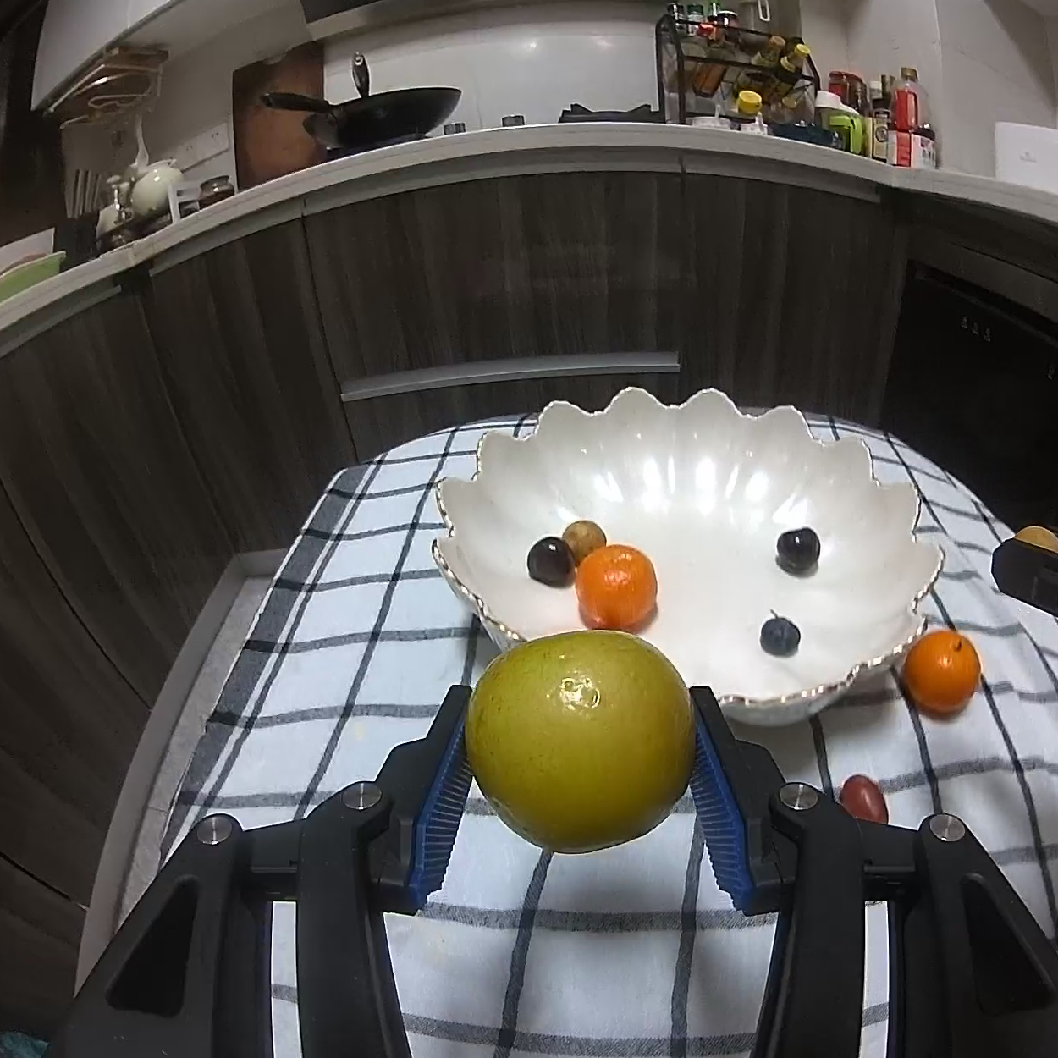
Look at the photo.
Which direction, left or right, is a sideways-moving arm going if it passes over the large yellow-green fruit near [577, 721] before the dark cherry near [798, 545]? Answer in JSON. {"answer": "right"}
In this photo, which way should my eyes move to go from the dark cherry near [798, 545] to the large yellow-green fruit near [577, 721], left or right? Answer in JSON. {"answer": "left"}
Discarding the one that sits higher in the picture, which of the dark cherry near [798, 545] or the large yellow-green fruit near [577, 721] is kept? Answer in JSON. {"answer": "the large yellow-green fruit"}
Suppose a haze effect is added that grows stronger toward the bottom of the picture; which of the large yellow-green fruit near [577, 721] or the dark cherry near [798, 545] looks hazier? Answer in JSON. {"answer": "the large yellow-green fruit"}
Does the white scalloped bowl near [700, 484] come before or after the image centre in a left-to-right scan? Answer in JSON. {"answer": "after"}
